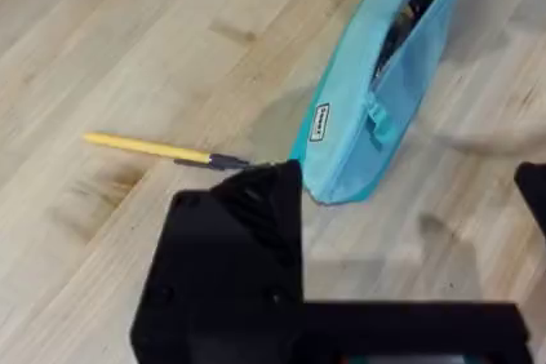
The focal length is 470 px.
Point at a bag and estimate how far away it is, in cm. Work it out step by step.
Pixel: (386, 57)
Edge pixels: (333, 55), (422, 97)
Span in pixels = √((422 - 333)² + (97 - 55)²) = 98 px
True span ≈ 8.3 cm
Distance = focal length · true span / span in pixels = 470 · 8.3 / 98 = 39.8 cm
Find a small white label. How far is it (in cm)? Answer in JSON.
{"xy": [323, 111], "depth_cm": 37.8}
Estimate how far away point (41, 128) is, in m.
0.420
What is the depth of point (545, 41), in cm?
46.4
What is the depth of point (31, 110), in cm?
42.4
